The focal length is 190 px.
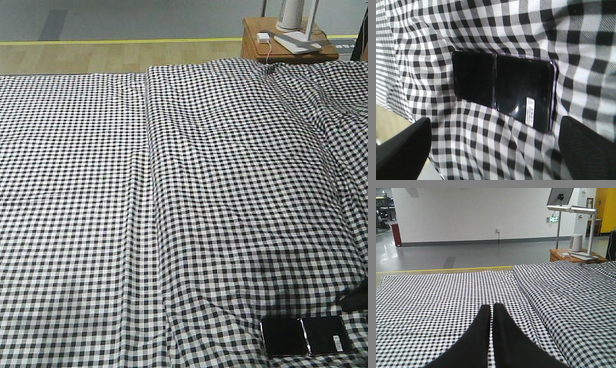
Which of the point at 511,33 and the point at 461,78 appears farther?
the point at 461,78

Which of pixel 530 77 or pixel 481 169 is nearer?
pixel 530 77

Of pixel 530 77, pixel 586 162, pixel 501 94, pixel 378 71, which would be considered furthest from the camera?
pixel 378 71

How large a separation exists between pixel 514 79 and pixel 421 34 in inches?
6.90

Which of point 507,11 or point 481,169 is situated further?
point 481,169

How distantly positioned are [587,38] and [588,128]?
0.214 ft

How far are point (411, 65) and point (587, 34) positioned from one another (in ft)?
0.892

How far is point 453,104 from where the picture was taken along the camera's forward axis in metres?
0.310

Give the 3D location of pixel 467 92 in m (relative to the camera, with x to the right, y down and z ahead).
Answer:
(-0.046, 0.013, 0.283)

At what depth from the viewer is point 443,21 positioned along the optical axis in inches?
9.82

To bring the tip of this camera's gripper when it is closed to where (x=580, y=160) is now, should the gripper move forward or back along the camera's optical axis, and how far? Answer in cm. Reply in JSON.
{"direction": "back", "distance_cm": 2.8}

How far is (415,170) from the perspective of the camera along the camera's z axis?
0.093 m

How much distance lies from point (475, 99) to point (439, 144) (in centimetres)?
10.2

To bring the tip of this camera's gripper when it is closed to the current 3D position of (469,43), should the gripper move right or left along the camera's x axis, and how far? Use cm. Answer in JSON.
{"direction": "left", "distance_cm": 3.7}

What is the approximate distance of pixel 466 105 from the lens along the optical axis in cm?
29.3

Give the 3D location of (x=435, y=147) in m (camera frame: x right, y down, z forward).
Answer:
(-0.102, 0.105, 0.305)

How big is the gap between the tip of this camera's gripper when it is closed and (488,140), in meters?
0.137

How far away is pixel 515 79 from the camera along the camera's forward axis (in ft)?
0.706

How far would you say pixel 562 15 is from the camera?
0.143m

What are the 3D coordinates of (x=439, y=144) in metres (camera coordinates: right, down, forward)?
(-0.096, 0.099, 0.306)

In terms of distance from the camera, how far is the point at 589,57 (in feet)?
0.474

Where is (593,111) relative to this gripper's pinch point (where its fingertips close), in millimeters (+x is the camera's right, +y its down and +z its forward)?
(76, -8, 29)

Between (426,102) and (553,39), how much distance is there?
0.230 metres

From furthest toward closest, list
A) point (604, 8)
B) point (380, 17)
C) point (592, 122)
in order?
point (380, 17), point (592, 122), point (604, 8)

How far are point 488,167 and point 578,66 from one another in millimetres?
174

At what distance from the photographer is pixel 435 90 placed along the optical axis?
0.985 ft

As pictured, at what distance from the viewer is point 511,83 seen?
0.222 m
